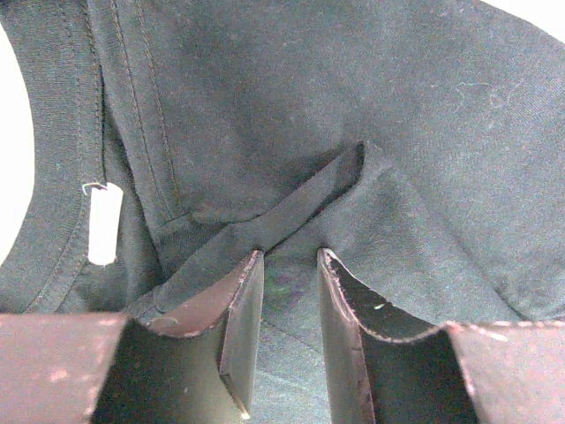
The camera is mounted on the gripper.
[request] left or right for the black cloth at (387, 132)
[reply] Right.
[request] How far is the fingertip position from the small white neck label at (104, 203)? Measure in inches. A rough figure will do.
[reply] 3 in.
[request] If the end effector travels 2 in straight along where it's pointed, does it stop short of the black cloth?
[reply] No.
